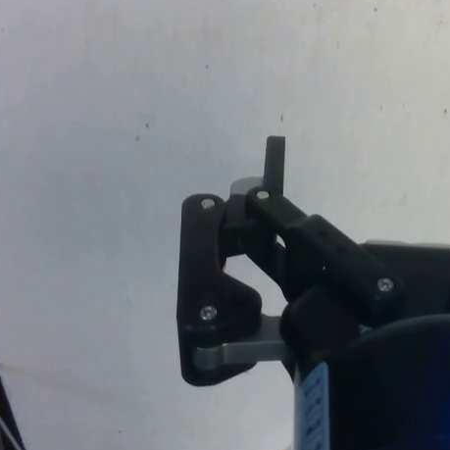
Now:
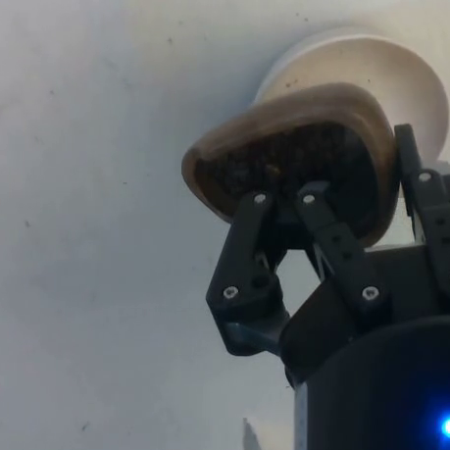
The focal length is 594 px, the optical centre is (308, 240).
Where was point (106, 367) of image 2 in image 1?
[258, 272]
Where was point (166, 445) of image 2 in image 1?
[258, 365]
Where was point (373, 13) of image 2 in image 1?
out of view
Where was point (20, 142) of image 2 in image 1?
[325, 44]
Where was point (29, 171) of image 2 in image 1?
[316, 71]
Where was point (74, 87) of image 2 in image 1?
[398, 11]
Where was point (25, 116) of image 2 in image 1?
[345, 22]
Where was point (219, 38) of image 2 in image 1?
out of view
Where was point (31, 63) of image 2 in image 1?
out of view
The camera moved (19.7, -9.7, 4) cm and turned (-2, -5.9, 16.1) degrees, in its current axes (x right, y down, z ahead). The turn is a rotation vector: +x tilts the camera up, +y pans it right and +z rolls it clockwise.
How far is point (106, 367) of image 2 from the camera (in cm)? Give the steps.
Same point in image 1: (258, 272)
Lens distortion: small
Corrected for the turn = (258, 272) rotated by (2, 5.9, -16.1) degrees = (326, 255)
Parallax in x = 326 - 106 = 220 px
Pixels from centre = 326 - 308 = 18 px
Depth = (focal length * move right - pixels from centre * move ahead) / parallax = (594 * 19.7 - 18 * 4) / 220 = (11701.8 - 72) / 220 = 11629.8 / 220 = 52.9 cm
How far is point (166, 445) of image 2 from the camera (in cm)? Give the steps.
Same point in image 1: (258, 365)
Lens distortion: small
Corrected for the turn = (258, 365) rotated by (2, 5.9, -16.1) degrees = (352, 344)
Parallax in x = 352 - 166 = 186 px
Pixels from centre = 352 - 308 = 44 px
Depth = (focal length * move right - pixels from centre * move ahead) / parallax = (594 * 19.7 - 44 * 4) / 186 = (11701.8 - 176) / 186 = 11525.8 / 186 = 62.0 cm
